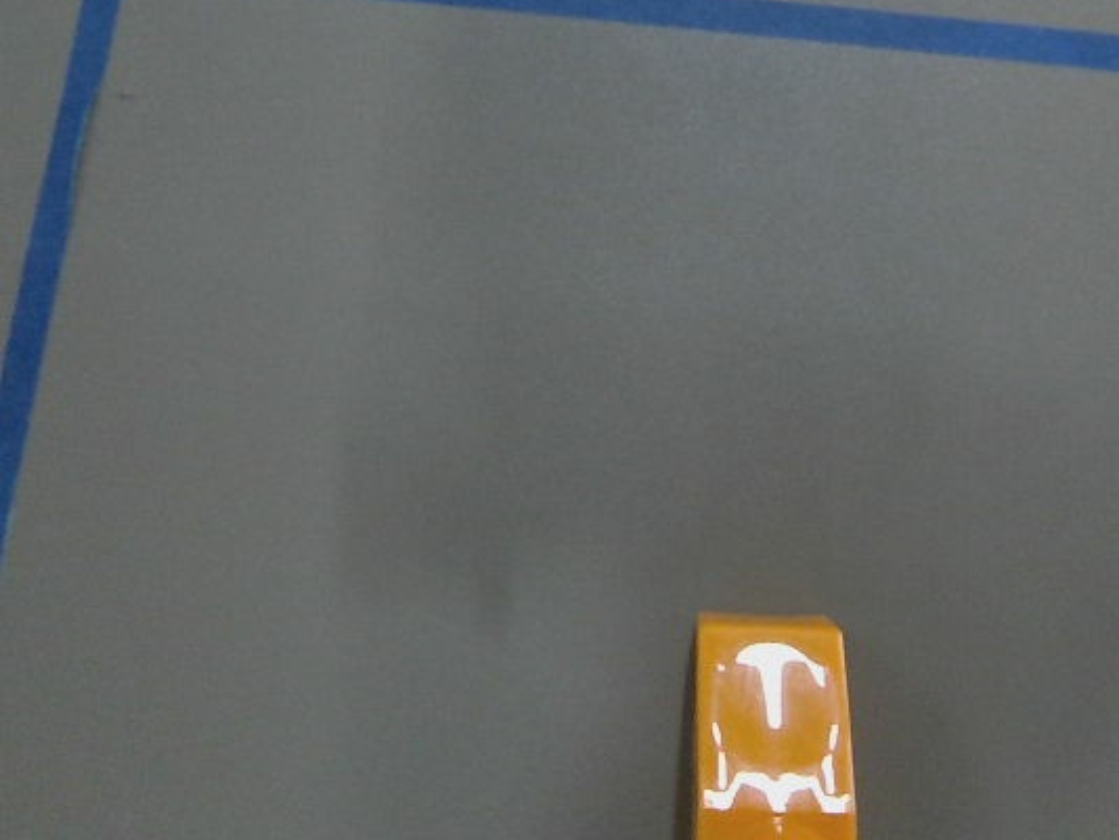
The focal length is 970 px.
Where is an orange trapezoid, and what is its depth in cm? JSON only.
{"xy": [778, 730], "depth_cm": 19.7}
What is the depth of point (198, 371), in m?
0.24
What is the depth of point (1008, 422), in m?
0.23
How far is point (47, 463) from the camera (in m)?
0.23
